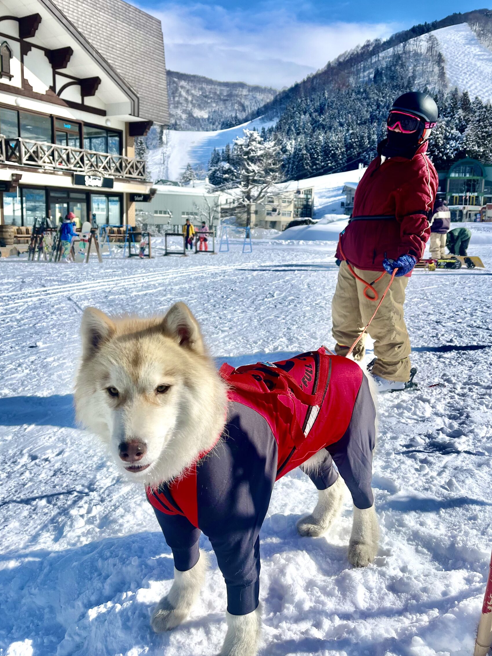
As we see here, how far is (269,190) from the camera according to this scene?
48.7 meters

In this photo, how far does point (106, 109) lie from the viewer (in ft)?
74.8

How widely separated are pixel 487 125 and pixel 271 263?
165 feet

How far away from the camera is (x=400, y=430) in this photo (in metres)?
3.30

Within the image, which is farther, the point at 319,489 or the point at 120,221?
the point at 120,221

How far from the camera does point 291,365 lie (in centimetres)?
205

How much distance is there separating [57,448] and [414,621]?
2.39 m

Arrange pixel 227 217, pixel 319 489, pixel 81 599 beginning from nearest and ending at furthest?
pixel 81 599
pixel 319 489
pixel 227 217

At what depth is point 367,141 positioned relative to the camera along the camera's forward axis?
78.3 m

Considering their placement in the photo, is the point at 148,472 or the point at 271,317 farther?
the point at 271,317

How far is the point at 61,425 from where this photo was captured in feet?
11.4

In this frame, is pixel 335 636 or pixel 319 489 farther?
pixel 319 489

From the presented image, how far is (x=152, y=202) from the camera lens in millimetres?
47531

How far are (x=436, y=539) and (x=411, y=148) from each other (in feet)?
8.54

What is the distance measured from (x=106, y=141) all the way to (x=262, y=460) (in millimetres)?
25065

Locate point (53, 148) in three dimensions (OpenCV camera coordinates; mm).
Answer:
(-8477, -7908, 19632)

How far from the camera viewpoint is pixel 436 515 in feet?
7.69

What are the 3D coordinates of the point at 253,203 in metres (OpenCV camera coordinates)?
(0.81, -12.75, 46.01)

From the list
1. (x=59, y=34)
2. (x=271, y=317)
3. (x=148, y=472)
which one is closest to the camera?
(x=148, y=472)

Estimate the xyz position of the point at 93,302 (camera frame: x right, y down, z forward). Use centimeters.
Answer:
(-263, -44, 780)

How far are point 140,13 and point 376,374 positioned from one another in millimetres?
27092

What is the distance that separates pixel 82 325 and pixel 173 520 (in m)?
0.79

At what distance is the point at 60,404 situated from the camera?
384 centimetres
